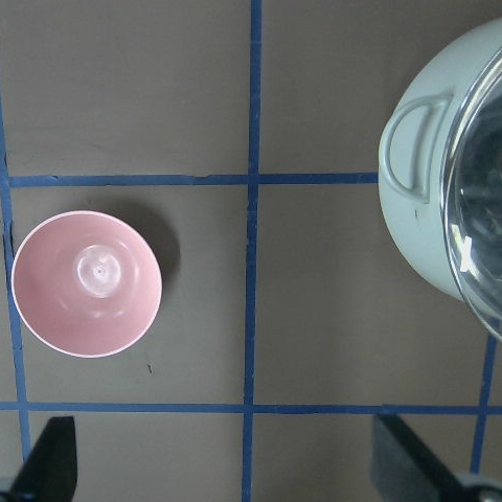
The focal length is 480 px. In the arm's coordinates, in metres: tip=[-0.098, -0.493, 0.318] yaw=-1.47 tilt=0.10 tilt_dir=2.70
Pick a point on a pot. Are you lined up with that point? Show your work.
Pot: at (446, 185)
Spot straight below the gripper: (212, 248)
Gap right in the image ≈ 0.158 m
Gap up in the image ≈ 0.067 m
Image right, in the arm's axes = (cos(yaw), sin(yaw)) = (cos(-1.47), sin(-1.47)) = (0.101, -0.995)
Image up, in the arm's axes = (-sin(yaw), cos(yaw)) = (0.995, 0.101)
Move = gap right × image right + gap up × image up = 0.158 × (0.101, -0.995) + 0.067 × (0.995, 0.101) = (0.083, -0.150) m
Target = tip + move = (-0.098, -0.493) + (0.083, -0.150) = (-0.015, -0.643) m
Length of the move = √(0.083² + (-0.150)²) = 0.171 m
Lined up (within 0.02 m)? 0.171 ≥ 0.02, so no
